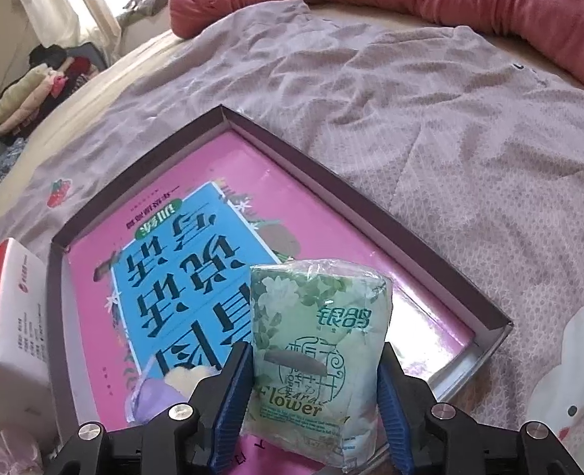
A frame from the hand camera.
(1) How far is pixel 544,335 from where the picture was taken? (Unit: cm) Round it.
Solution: 12 cm
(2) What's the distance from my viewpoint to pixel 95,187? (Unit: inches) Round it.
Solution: 14 in
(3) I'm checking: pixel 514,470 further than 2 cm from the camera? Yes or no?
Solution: Yes
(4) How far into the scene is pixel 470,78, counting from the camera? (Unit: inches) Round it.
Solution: 10 in
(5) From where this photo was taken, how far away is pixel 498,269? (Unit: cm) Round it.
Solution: 15 cm
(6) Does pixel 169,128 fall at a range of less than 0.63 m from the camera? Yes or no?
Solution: Yes
